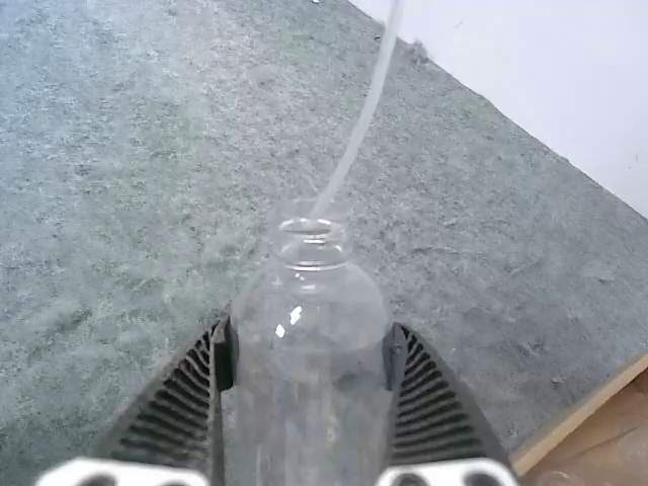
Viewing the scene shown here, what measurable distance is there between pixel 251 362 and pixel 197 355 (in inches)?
0.94

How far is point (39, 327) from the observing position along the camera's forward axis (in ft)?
0.793

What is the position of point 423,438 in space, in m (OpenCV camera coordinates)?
(0.017, 0.037, 0.087)

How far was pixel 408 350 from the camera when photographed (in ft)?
0.379

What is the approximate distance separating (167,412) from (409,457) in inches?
1.85

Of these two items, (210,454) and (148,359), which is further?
(148,359)

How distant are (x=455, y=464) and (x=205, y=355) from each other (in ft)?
0.203

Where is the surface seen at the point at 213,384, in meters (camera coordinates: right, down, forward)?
(-0.026, 0.031, 0.101)

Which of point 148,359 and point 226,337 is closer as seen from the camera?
point 226,337

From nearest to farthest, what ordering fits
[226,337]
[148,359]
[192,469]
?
[192,469]
[226,337]
[148,359]

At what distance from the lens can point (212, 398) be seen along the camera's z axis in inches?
3.81

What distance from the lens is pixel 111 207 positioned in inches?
11.54

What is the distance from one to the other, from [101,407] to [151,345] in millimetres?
37

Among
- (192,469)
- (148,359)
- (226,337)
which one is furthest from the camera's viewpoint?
(148,359)

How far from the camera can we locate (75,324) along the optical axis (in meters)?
0.246

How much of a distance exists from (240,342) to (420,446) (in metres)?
0.061

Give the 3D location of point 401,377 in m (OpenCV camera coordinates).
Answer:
(0.016, 0.031, 0.106)

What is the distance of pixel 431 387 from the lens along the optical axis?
0.100 m

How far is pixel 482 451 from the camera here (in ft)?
0.269

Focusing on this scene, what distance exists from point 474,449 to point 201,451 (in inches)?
1.93

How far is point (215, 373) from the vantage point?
10.6cm

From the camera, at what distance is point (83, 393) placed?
0.228 meters

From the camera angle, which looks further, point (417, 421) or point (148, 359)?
point (148, 359)
